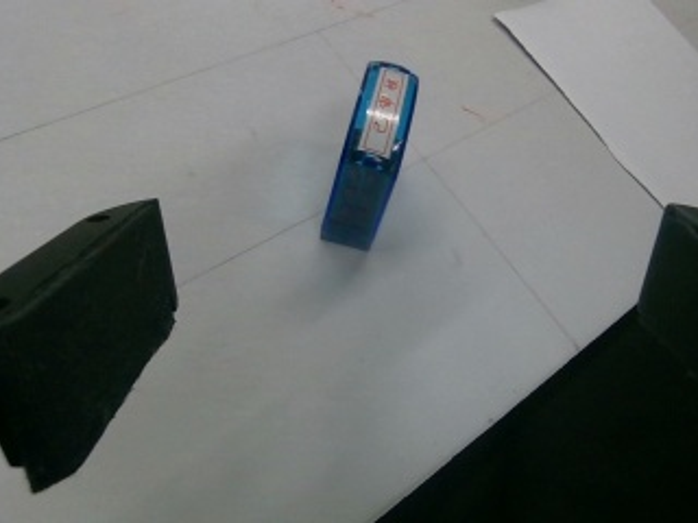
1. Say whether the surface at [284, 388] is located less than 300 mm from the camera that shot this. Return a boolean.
true
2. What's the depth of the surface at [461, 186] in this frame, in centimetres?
21.4 cm
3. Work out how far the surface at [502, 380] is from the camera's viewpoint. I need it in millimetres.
178 mm
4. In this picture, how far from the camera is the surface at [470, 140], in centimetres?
22.6 cm
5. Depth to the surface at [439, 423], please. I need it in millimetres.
169 mm
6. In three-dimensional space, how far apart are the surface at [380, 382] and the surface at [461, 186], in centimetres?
9.7 cm
